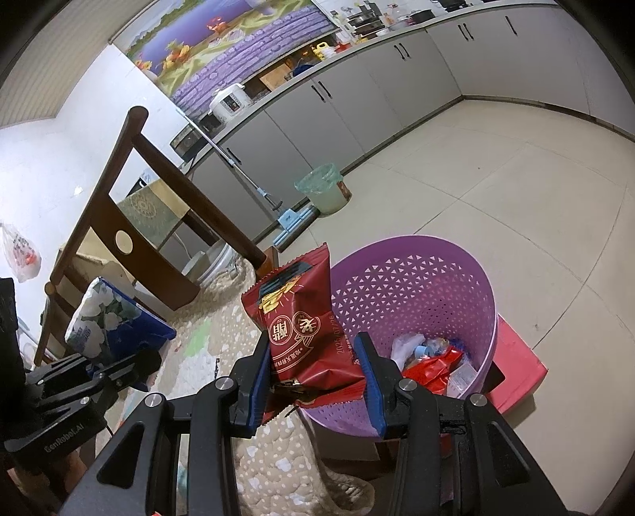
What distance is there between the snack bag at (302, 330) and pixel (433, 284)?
About 23.2 cm.
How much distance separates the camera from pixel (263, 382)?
Pixel (263, 382) sits about 8.2 cm away.
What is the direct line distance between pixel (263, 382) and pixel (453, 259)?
Approximately 22.3 cm.
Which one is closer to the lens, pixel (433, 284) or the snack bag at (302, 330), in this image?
That's the snack bag at (302, 330).
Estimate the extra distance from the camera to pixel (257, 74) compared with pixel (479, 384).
Around 135.4 cm, I think.
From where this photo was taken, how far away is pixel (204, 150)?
Approximately 127.6 cm.
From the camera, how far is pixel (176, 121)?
I'd say 150.6 cm.
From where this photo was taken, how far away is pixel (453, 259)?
Estimated at 22.3 cm.
